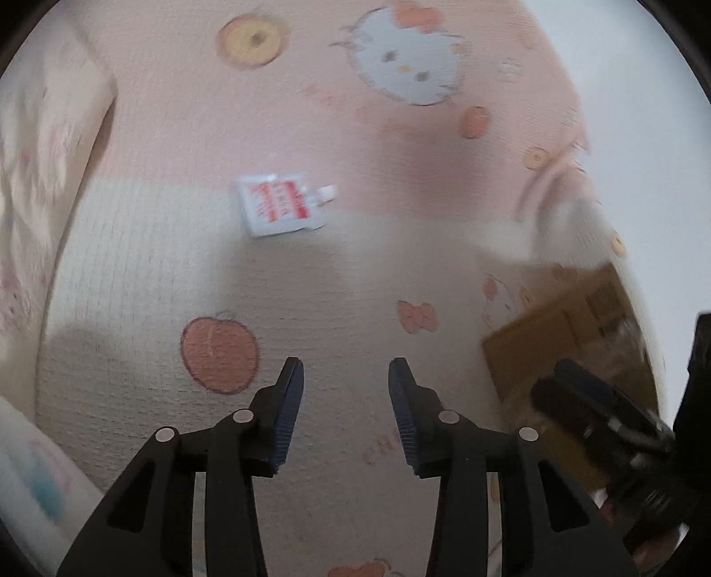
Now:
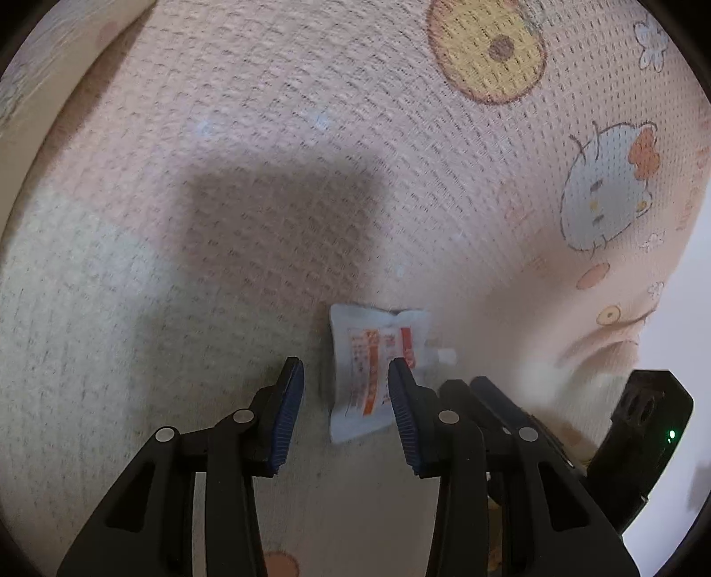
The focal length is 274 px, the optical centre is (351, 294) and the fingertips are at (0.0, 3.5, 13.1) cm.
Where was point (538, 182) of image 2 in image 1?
[334, 77]
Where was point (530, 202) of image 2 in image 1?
[338, 89]
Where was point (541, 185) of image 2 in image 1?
[338, 77]
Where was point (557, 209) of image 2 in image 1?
[367, 85]
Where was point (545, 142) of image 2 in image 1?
[317, 57]
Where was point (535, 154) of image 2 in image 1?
[316, 65]
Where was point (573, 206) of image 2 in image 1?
[381, 77]
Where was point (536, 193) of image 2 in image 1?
[339, 83]
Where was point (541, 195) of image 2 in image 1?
[343, 82]
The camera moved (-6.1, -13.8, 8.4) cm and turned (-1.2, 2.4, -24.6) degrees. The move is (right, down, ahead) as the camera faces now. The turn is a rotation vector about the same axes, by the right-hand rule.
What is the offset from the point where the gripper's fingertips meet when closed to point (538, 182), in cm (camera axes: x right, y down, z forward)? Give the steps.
Match in image 1: (334, 77)
Lens distortion: too large to triangulate
Estimated depth ~ 15.6 cm
Right of the camera ~ 13.9 cm
Down from the camera ~ -8.4 cm
Offset = (right, down, depth) - fingertips = (13.9, -8.4, 15.6) - (0.0, 3.5, 13.1) = (13.9, -11.9, 2.5) cm
Between the fingers? no
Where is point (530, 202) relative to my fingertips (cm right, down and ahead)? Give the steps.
Match in image 1: (338, 89)
Lens distortion: too large to triangulate
Estimated depth ~ 16.8 cm
Right of the camera ~ 13.6 cm
Down from the camera ~ -7.1 cm
Offset = (right, down, depth) - fingertips = (13.6, -7.1, 16.8) - (0.0, 3.5, 13.1) = (13.6, -10.6, 3.7) cm
Between the fingers? no
